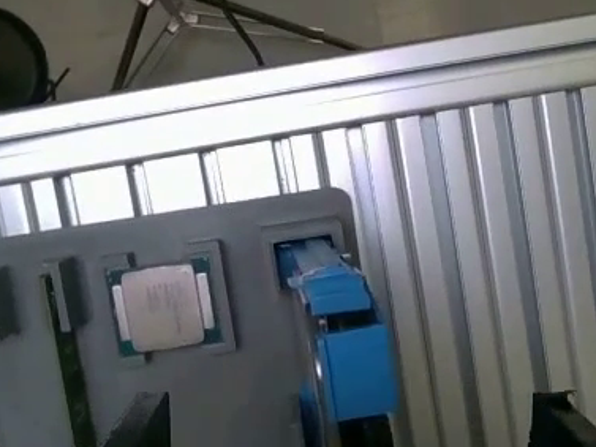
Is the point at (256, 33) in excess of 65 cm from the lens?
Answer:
Yep.
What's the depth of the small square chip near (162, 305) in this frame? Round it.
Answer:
~32 cm.
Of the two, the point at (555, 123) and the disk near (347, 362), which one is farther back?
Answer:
The point at (555, 123).
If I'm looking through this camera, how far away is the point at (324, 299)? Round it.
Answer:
~19 cm.
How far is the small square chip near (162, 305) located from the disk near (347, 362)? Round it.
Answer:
~17 cm.
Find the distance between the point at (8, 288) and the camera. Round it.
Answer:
~33 cm.
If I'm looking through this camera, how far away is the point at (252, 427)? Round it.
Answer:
~34 cm.
